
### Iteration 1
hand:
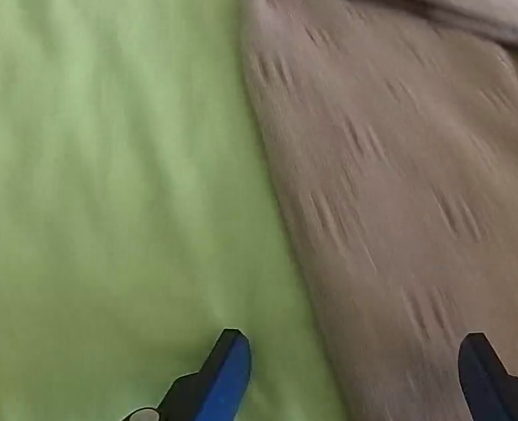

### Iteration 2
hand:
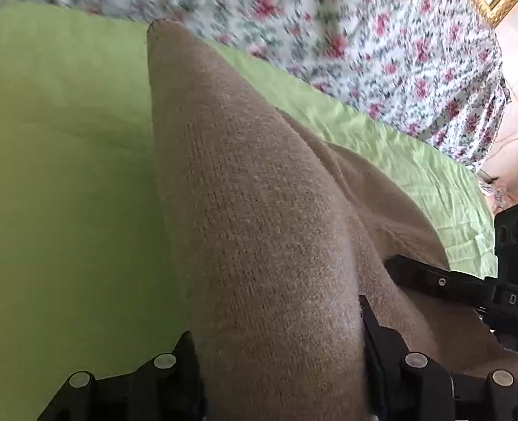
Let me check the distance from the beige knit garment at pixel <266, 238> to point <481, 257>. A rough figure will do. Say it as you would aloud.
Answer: Fifty-eight centimetres
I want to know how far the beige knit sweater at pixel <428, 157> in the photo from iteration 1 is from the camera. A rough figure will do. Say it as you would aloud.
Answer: Sixteen centimetres
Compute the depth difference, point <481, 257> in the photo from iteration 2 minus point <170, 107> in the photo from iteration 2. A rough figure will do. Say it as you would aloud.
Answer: Thirty-five centimetres
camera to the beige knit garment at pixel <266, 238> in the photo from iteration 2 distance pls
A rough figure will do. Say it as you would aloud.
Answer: Nine centimetres
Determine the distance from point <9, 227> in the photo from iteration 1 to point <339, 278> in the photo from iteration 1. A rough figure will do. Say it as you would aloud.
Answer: Eleven centimetres
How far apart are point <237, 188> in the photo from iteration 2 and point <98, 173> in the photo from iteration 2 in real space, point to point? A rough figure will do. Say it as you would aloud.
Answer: Sixteen centimetres
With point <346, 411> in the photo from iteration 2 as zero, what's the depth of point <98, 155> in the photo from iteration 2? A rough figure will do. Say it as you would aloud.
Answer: Fourteen centimetres
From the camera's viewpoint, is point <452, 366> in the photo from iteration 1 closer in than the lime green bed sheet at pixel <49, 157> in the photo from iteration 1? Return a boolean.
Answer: True
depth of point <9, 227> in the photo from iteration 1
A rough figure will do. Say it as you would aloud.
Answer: Twelve centimetres
